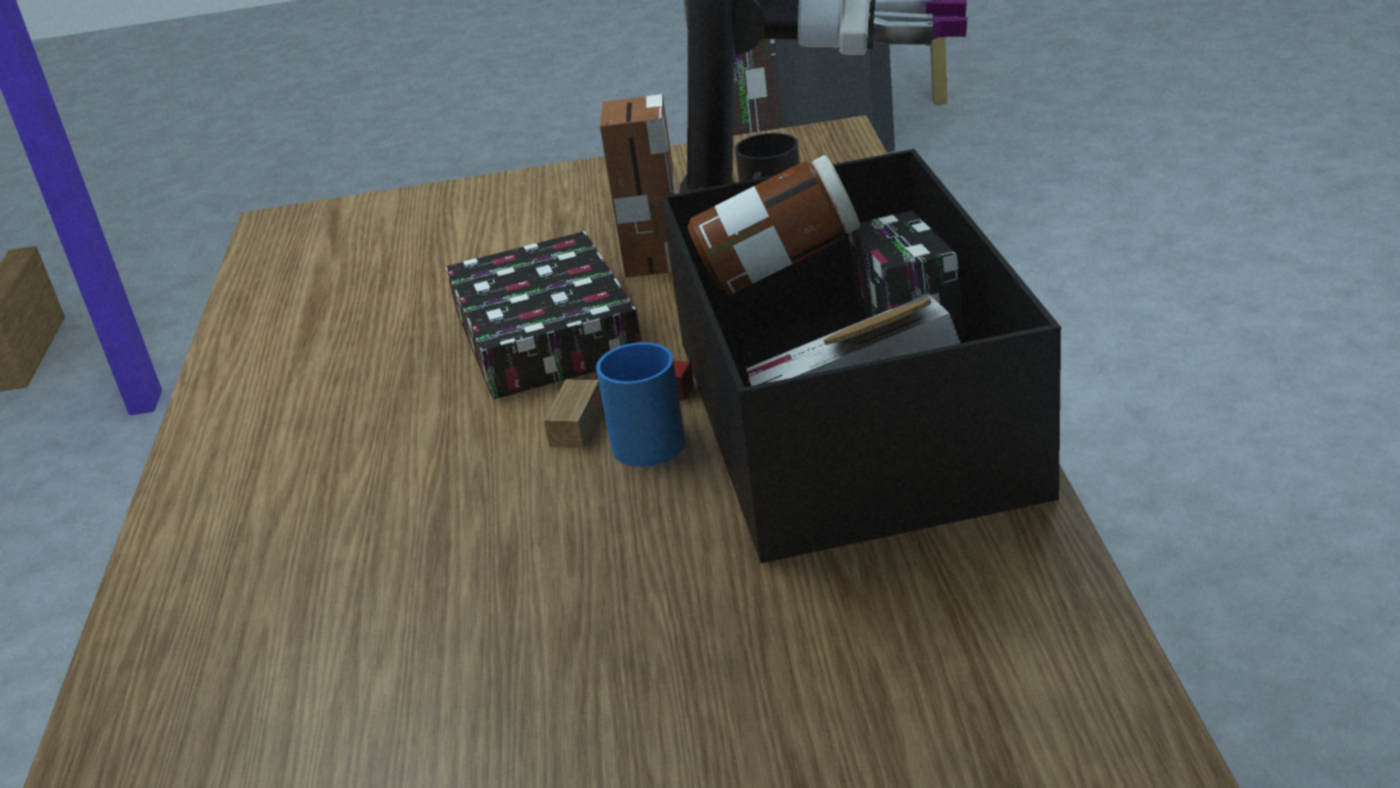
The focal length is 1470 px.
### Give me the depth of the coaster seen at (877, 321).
121 cm

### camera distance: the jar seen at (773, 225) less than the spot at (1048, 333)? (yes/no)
no

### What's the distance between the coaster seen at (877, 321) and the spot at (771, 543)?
20 cm

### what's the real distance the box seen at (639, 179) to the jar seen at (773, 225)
32 cm

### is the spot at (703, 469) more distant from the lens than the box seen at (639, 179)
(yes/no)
no

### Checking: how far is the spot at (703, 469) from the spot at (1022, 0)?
378 cm

